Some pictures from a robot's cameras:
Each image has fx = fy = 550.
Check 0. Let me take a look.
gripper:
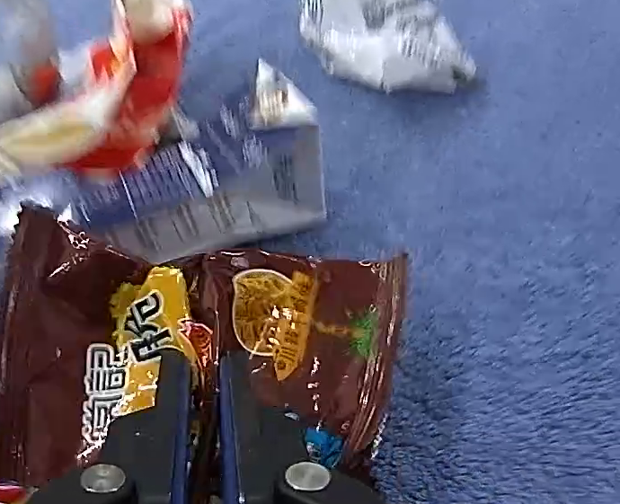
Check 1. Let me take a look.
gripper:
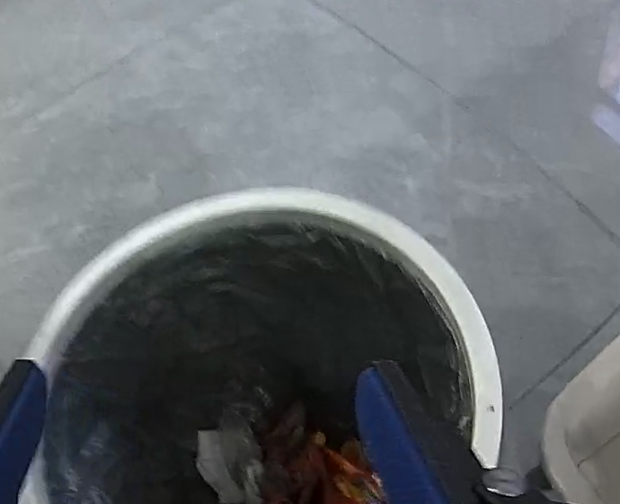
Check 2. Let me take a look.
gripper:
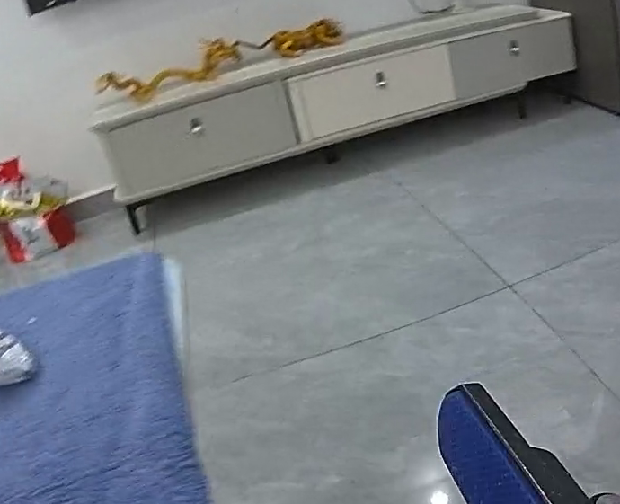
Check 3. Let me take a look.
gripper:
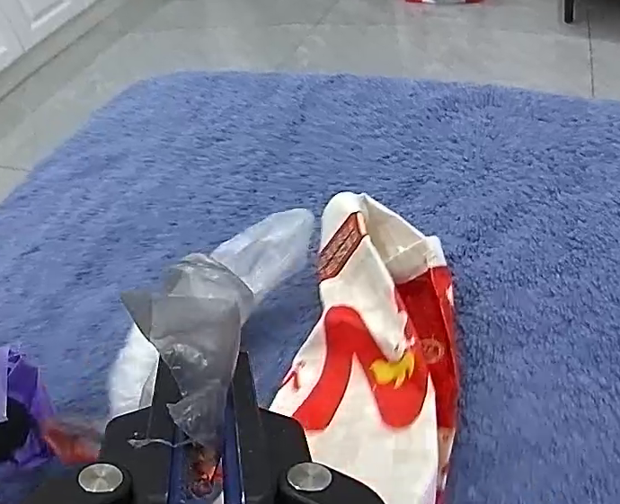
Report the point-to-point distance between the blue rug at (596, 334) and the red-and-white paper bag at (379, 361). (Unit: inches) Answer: about 3.4 inches
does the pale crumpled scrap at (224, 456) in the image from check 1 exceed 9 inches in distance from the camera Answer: yep
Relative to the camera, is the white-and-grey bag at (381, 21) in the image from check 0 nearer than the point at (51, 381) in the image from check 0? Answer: nope
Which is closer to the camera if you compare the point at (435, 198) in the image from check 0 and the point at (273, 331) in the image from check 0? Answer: the point at (273, 331) in the image from check 0
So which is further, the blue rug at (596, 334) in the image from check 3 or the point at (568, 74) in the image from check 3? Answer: the point at (568, 74) in the image from check 3
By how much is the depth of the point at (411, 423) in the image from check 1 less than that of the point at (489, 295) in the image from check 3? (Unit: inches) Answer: 4.6 inches
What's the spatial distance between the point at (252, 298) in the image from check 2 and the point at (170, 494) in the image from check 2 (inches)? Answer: about 40.9 inches
